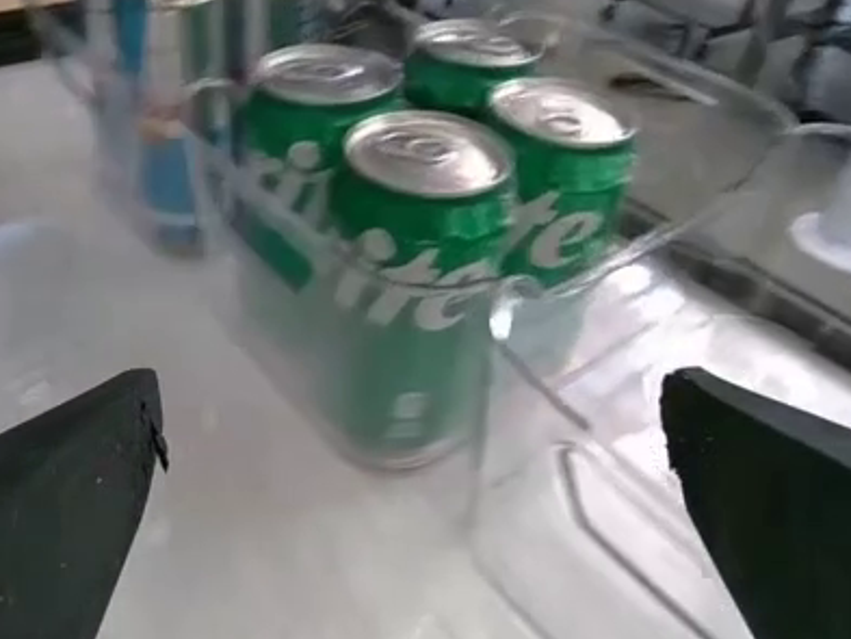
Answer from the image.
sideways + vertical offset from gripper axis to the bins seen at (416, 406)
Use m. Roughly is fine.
0.02 m right; 0.08 m down
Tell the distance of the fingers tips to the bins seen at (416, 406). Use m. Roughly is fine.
About 0.16 m
